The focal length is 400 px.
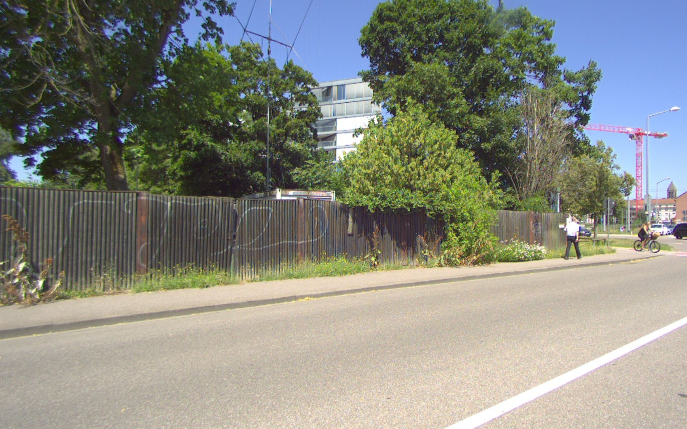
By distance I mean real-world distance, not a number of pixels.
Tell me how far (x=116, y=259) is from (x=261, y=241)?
330cm

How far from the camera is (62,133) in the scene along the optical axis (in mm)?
17118

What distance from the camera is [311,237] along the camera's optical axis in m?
11.3

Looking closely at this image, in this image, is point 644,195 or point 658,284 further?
point 644,195

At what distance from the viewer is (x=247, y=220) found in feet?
33.6

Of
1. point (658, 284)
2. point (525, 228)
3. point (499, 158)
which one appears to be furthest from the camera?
point (499, 158)

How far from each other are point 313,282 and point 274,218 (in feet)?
7.23

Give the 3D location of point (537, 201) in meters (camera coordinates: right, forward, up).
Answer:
(9.61, 19.59, 0.59)

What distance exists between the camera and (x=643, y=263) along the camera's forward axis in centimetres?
1531

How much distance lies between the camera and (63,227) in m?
7.98

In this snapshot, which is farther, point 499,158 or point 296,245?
point 499,158

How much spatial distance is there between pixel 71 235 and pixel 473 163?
58.0 feet

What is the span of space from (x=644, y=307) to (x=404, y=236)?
290 inches

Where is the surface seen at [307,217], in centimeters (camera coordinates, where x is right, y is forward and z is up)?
(-101, 1123, -9)

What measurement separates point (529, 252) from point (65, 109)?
18722 millimetres

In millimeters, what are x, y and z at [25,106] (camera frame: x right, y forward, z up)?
(-11030, 14017, 3609)

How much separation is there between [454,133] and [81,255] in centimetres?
1802

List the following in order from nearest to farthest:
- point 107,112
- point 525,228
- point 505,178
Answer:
point 107,112, point 525,228, point 505,178

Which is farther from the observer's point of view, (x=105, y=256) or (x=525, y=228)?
(x=525, y=228)

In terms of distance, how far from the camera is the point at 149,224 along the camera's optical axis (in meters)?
8.86

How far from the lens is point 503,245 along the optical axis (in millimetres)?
15426

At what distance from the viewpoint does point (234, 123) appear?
97.3 feet

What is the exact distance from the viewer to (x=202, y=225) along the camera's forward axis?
31.3 ft
